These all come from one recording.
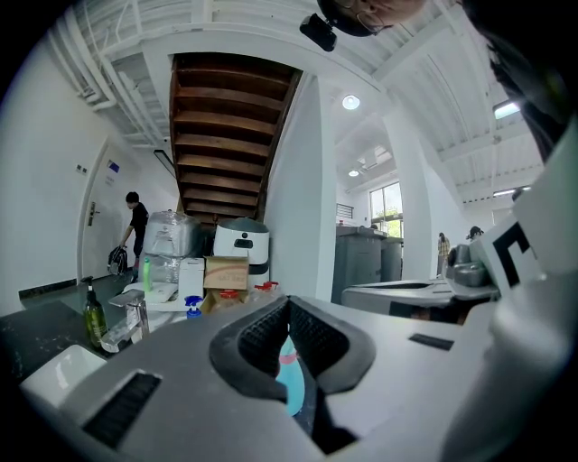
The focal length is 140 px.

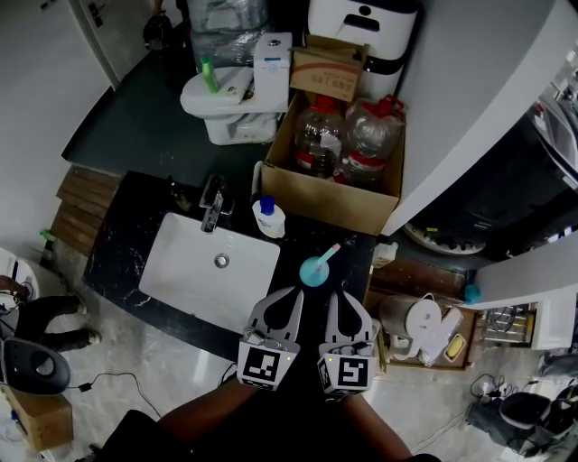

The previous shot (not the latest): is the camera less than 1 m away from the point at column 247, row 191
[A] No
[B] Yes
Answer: A
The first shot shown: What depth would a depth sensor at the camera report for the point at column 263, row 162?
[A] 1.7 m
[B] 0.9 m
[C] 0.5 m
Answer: A
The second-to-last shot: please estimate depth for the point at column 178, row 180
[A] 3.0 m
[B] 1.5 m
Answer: B
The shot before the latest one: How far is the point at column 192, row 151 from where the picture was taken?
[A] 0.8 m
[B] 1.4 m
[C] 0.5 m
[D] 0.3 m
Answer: B
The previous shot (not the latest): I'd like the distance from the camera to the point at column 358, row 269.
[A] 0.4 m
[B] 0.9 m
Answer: B
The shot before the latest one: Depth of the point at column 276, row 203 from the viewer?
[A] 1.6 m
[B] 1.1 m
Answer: A
